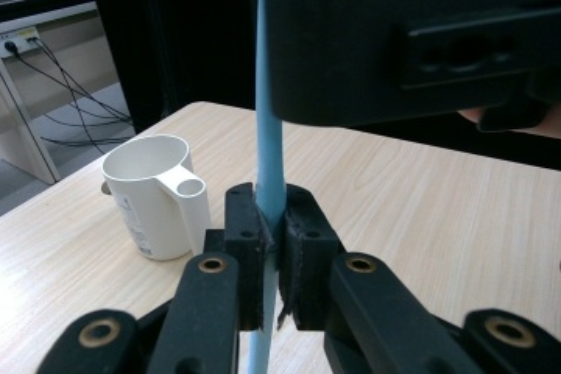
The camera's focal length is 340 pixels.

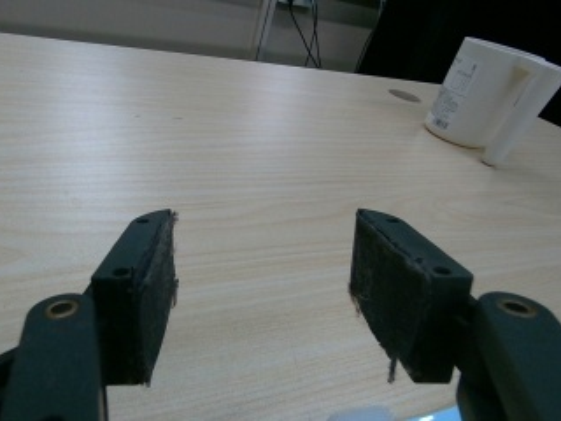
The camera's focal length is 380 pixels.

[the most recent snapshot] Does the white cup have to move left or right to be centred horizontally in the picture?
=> left
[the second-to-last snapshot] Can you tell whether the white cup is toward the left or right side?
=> left
